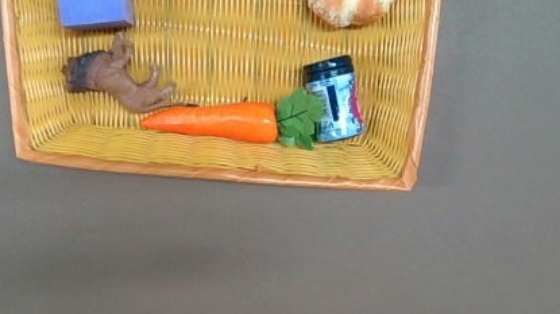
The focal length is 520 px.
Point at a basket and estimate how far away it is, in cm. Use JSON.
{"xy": [230, 28], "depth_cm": 53.2}
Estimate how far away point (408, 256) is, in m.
0.59
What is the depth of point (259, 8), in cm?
52.7
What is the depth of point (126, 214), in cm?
58.1
